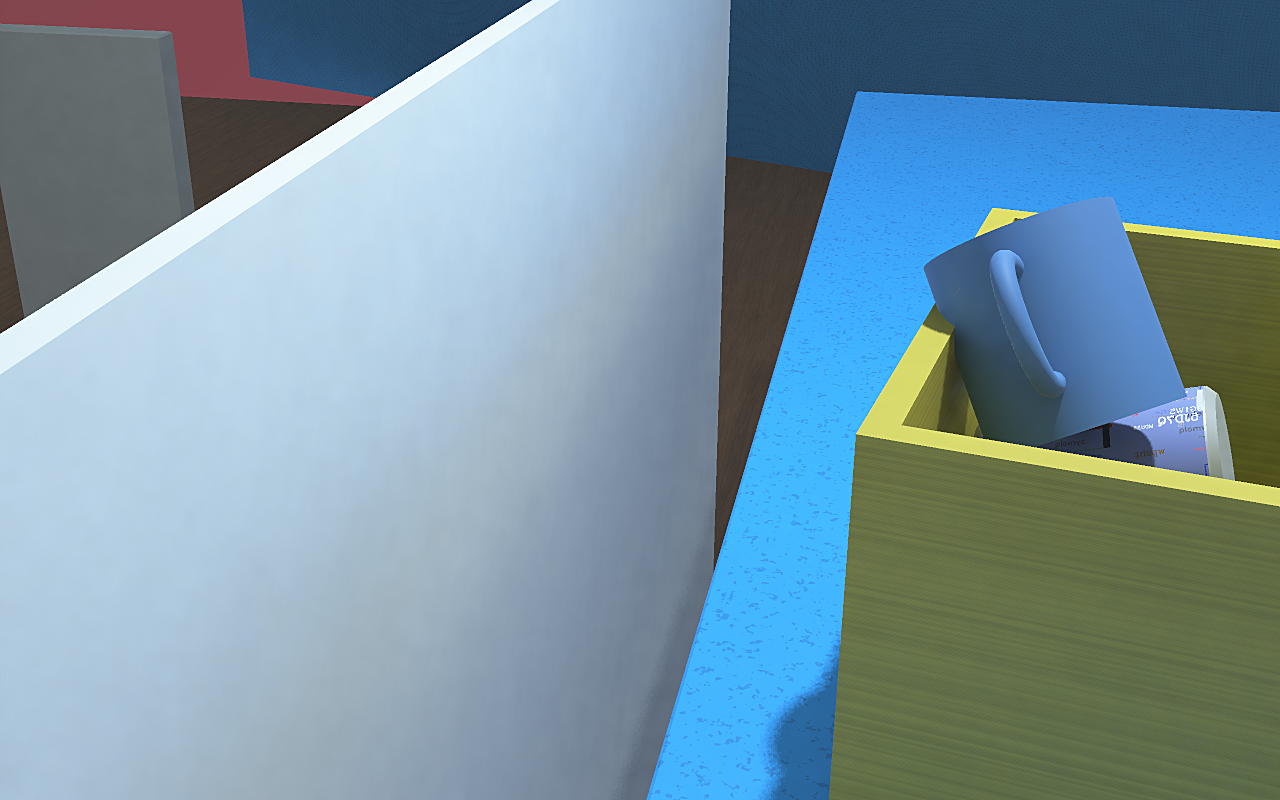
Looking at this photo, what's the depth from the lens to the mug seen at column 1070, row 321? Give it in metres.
0.596 m
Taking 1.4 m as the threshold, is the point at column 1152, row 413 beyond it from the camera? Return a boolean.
false
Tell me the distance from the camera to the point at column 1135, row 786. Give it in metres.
0.547 m
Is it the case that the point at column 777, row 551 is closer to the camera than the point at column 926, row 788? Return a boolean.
false
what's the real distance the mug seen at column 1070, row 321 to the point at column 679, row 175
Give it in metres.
1.154 m
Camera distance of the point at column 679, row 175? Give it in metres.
1.719 m
